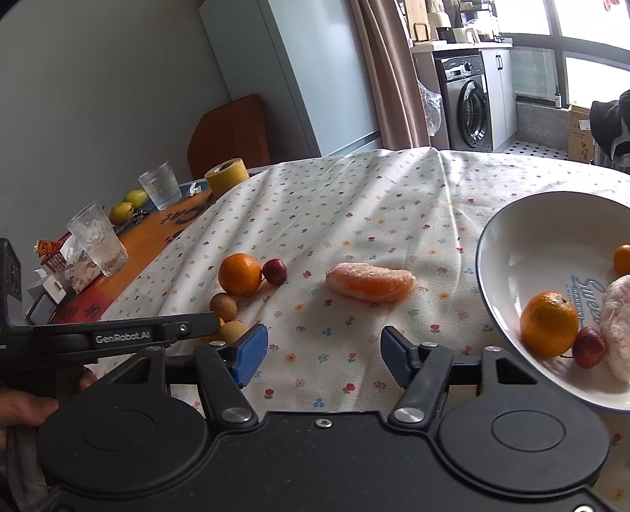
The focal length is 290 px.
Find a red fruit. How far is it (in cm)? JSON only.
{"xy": [274, 271], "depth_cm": 26.8}
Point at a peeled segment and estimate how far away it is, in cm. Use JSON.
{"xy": [362, 281], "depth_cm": 22.2}
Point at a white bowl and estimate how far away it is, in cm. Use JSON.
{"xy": [550, 240], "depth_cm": 19.7}
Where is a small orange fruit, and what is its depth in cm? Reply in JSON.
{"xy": [550, 322], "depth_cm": 12.6}
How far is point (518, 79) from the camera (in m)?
1.80
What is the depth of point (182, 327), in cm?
17.5
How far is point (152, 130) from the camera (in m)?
1.04
